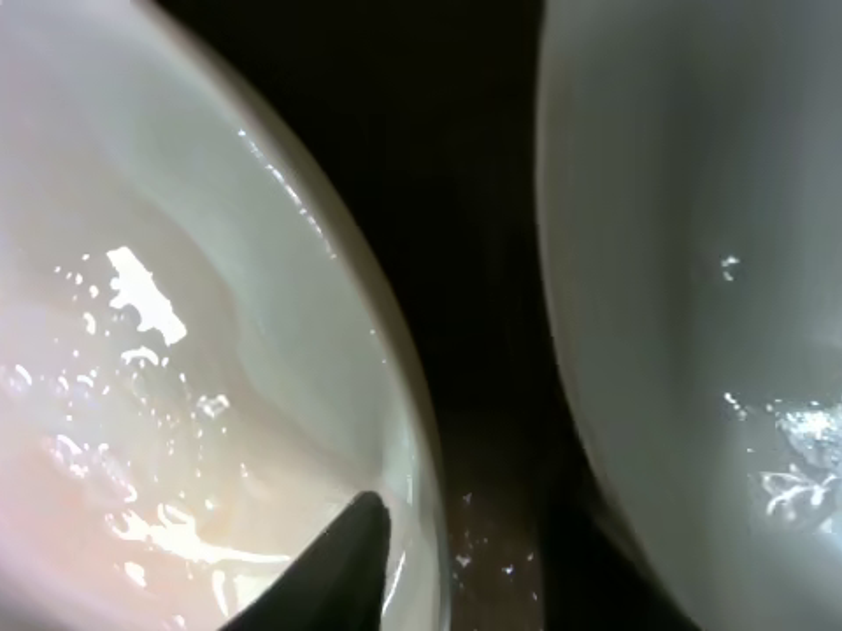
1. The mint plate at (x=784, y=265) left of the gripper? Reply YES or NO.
NO
